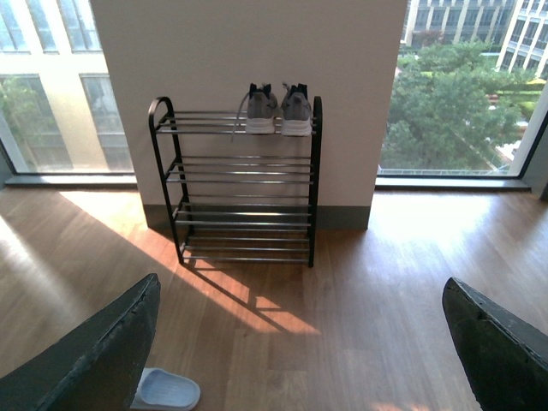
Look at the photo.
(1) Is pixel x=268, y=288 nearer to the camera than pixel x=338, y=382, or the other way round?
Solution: pixel x=338, y=382
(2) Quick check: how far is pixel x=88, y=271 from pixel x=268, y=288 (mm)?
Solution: 628
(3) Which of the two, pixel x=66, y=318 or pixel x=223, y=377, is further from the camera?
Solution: pixel x=66, y=318
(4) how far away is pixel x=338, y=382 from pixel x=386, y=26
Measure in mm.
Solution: 948
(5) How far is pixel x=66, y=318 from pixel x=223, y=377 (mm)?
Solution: 521
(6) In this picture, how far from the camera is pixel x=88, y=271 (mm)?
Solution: 1171
